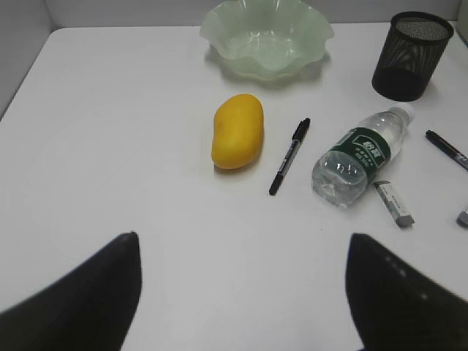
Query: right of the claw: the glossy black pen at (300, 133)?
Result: yes
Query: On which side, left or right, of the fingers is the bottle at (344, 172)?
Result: right
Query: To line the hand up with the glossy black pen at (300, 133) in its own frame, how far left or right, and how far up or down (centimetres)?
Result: right 8.3 cm; down 6.2 cm
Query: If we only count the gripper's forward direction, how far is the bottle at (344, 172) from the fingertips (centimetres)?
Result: 26.1 cm
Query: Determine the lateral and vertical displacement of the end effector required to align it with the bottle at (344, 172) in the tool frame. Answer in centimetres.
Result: right 11.5 cm; down 7.6 cm
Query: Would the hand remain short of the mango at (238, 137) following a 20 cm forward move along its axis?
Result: yes
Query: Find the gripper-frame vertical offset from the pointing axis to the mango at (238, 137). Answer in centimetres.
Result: down 5.0 cm
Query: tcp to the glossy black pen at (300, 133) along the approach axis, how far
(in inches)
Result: 14.3 in
